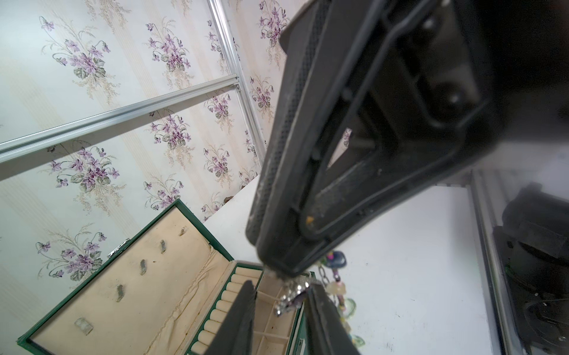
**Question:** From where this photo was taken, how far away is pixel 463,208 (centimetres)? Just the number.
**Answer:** 45.0

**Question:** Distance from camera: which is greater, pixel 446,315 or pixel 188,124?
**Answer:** pixel 188,124

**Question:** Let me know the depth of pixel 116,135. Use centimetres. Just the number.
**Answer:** 53.7

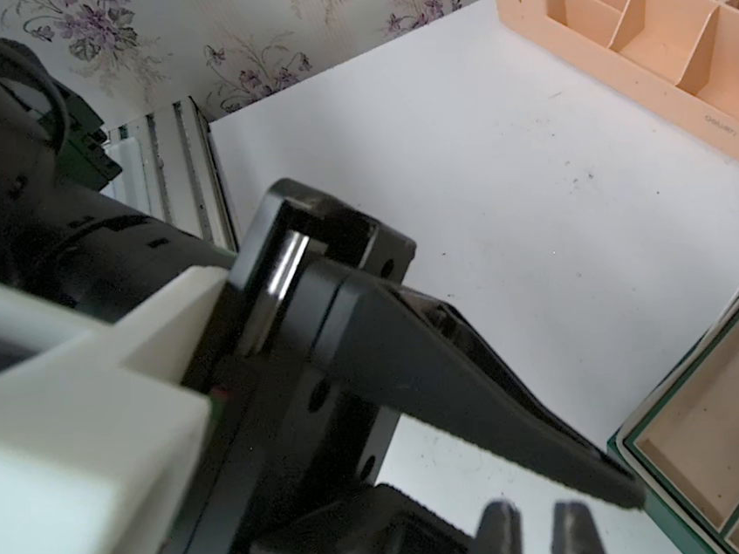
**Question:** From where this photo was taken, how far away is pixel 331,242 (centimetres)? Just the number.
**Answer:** 15.3

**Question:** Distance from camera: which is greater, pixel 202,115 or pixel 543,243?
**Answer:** pixel 202,115

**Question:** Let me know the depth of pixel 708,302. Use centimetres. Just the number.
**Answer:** 41.2

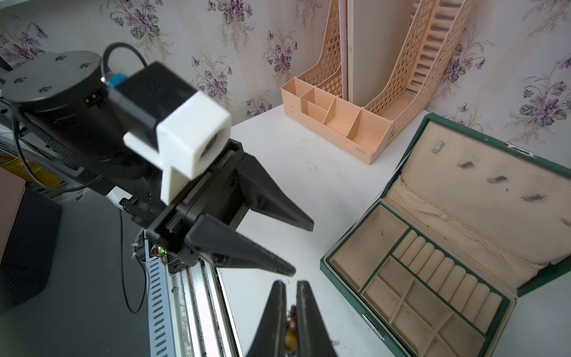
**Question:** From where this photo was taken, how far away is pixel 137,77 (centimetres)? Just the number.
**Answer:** 9.1

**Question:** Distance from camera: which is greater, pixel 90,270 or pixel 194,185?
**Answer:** pixel 90,270

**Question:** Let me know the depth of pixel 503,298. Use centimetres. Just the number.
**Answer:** 29.2

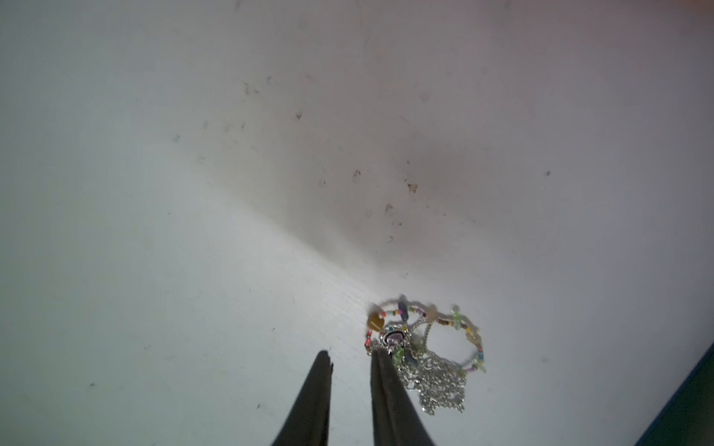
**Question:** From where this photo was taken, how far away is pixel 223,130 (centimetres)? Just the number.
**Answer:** 11.9

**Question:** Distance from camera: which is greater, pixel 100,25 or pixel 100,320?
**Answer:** pixel 100,320

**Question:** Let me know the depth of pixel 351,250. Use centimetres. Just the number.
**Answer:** 12.8

